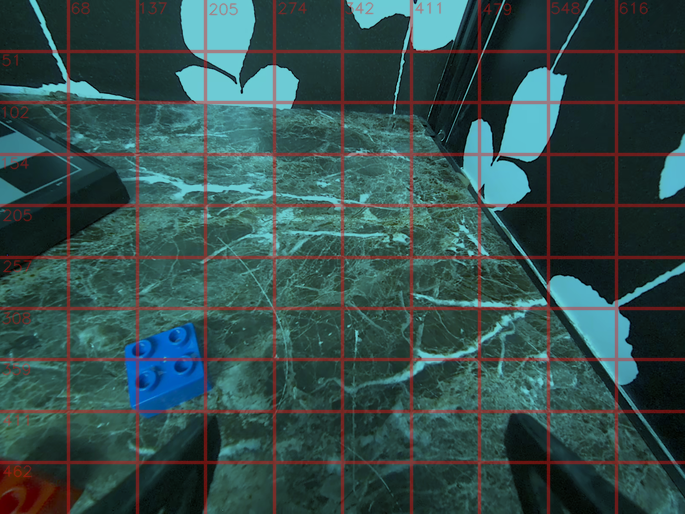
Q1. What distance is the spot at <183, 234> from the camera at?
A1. ~9.0 inches

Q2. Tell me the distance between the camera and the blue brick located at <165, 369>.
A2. ~5.9 inches

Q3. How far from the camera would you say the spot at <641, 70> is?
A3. ~8.8 inches

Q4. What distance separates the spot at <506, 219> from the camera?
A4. ~14.4 inches

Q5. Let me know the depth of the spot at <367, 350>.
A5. ~7.5 inches

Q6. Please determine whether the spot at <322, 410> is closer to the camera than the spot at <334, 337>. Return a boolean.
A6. true

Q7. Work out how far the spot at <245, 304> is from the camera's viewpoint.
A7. ~7.8 inches

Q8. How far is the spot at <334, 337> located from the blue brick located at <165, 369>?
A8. ~3.7 inches

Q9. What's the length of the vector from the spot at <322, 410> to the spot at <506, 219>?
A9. ~12.9 inches

